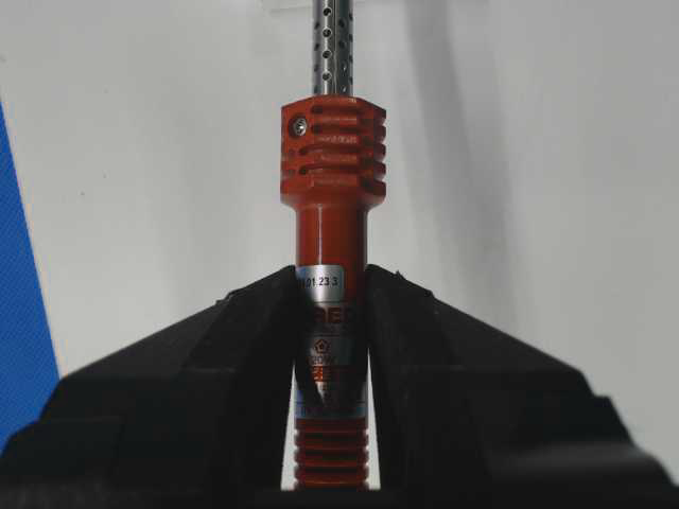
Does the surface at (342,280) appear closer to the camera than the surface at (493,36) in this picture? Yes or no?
Yes.
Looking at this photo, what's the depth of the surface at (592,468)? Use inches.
Around 2.6 inches.
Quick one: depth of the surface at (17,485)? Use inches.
Around 2.6 inches.
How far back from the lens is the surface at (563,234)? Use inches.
Around 8.6 inches.
